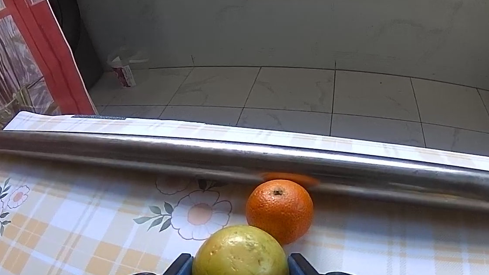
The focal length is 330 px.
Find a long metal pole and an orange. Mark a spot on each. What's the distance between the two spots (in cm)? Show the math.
Long metal pole: at (370, 177), depth: about 18.4 cm
Orange: at (280, 206), depth: about 16.9 cm
Difference across the image: about 5.9 cm
Depth difference = 18.4 - 16.9 = 1.5 cm
Straight-line distance = sqrt(difference across the image^2 + depth difference^2) = sqrt(5.9^2 + 1.5^2) = 6.1 cm
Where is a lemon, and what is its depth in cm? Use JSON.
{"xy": [239, 267], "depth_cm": 12.1}
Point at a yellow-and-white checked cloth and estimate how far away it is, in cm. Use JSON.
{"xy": [21, 226], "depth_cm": 22.5}
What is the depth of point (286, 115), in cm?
104.5
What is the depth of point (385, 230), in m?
0.179
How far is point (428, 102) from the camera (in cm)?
98.3
